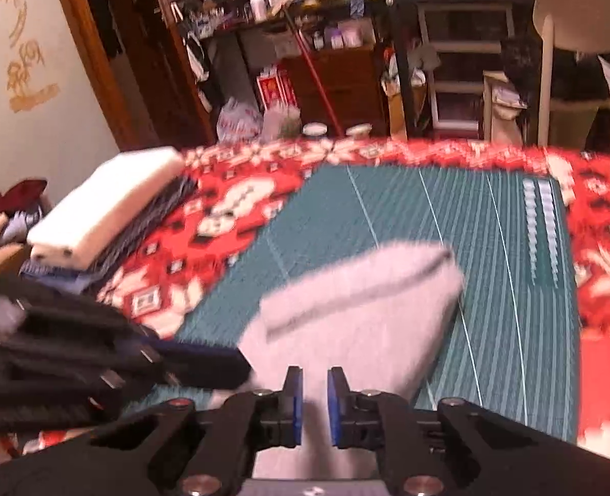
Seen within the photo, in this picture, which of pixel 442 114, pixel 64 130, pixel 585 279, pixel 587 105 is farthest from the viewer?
pixel 442 114

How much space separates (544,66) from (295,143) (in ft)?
2.25

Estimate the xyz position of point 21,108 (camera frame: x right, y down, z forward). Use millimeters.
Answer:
(-1210, -632, 1209)

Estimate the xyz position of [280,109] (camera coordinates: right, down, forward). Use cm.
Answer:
(-13.2, -75.1, 195.5)

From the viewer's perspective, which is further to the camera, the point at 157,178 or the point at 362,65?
the point at 362,65

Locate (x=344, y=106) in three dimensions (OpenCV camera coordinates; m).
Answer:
(0.190, -0.699, 1.777)

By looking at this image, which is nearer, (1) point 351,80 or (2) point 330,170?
(2) point 330,170

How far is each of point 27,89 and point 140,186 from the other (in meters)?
1.42

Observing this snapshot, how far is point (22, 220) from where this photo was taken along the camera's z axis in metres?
1.00

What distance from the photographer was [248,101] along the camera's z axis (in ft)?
7.88

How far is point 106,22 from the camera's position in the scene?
2.26 meters

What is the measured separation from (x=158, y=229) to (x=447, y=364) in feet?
1.26

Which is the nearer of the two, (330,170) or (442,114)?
(330,170)

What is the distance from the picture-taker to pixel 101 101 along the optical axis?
1.56 meters

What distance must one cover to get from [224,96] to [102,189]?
218.2 cm

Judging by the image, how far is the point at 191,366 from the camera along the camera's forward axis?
15.0cm

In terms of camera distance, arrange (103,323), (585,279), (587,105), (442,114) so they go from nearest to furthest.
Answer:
1. (103,323)
2. (585,279)
3. (587,105)
4. (442,114)

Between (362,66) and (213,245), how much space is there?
151.6 centimetres

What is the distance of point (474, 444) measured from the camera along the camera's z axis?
6.0cm

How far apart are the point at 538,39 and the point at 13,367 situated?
1083 millimetres

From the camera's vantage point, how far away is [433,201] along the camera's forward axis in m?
0.37

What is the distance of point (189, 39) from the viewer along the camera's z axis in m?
1.80

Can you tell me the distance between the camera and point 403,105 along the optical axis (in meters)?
1.52
